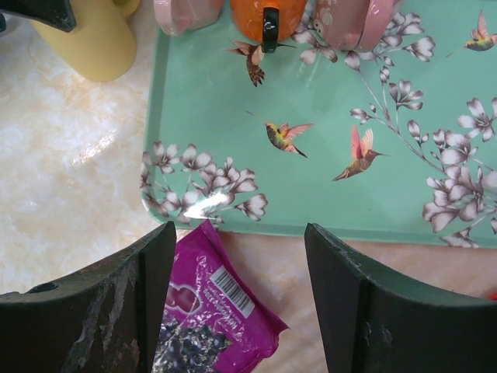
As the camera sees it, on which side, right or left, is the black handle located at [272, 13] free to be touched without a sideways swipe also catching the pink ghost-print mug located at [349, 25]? left
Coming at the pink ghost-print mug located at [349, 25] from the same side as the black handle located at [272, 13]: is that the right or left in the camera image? left
